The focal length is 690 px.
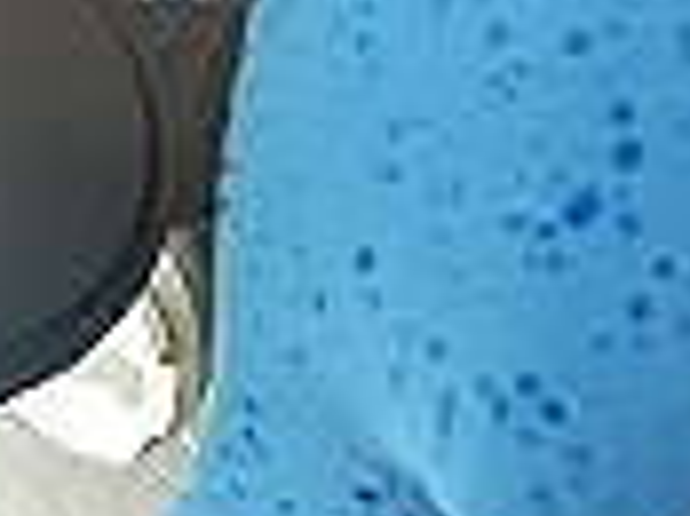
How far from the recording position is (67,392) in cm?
76.4

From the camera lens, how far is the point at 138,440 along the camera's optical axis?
0.773 m

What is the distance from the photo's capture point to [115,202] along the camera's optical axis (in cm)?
17.8

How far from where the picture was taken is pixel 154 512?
3.704 ft

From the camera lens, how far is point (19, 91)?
0.539 feet

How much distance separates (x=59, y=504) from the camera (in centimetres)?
114.6

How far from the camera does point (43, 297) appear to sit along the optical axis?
0.550 feet

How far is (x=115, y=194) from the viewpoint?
7.02 inches

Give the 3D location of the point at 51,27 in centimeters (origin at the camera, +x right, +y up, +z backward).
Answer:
(-6.9, 5.5, -16.9)

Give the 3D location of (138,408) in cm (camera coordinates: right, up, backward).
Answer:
(-21.4, -15.8, -75.0)

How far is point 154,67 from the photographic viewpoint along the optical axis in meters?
0.192
